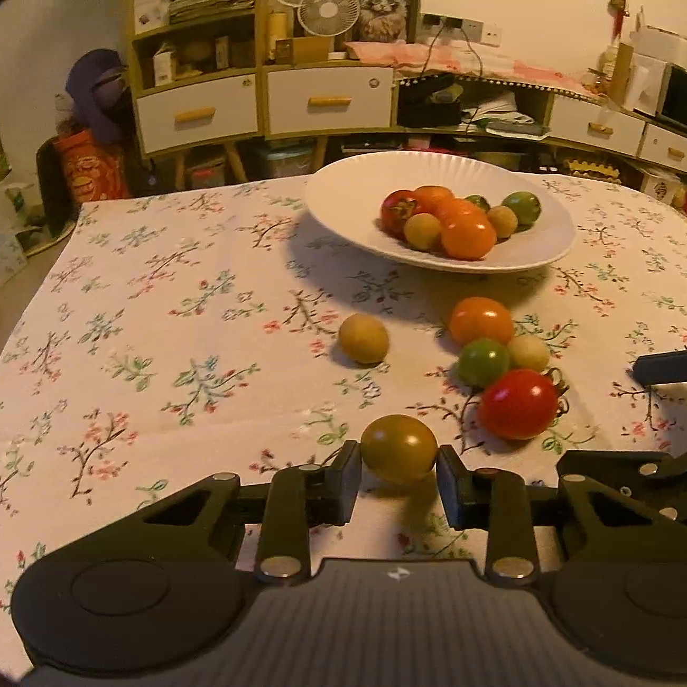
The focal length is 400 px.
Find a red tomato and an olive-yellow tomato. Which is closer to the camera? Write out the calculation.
Red tomato: pixel (517, 404), depth ≈ 17.3 cm
Olive-yellow tomato: pixel (398, 448), depth ≈ 14.4 cm
Compare the depths: 14.4 < 17.3
Closer to the camera: olive-yellow tomato
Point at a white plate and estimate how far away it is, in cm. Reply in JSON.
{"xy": [357, 174], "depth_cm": 31.8}
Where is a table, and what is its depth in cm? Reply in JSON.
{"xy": [146, 317], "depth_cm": 22.6}
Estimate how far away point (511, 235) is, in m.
0.295
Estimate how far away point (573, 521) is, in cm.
7.2
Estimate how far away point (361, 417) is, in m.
0.193
